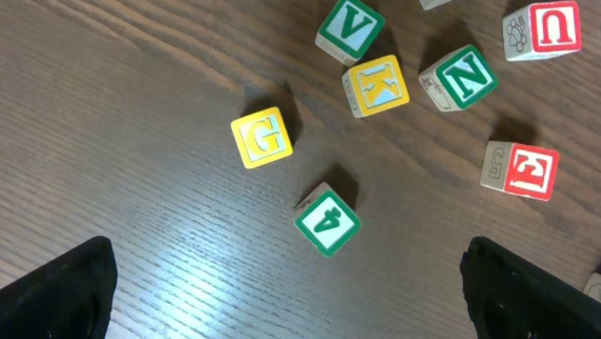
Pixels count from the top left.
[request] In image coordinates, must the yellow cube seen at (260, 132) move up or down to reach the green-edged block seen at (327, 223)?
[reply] down
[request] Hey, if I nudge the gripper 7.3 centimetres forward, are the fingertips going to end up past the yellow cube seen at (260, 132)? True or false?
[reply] false
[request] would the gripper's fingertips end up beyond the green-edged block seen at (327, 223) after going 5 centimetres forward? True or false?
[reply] false
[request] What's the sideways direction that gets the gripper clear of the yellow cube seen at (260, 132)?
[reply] right
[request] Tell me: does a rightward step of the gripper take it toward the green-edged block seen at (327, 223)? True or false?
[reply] true
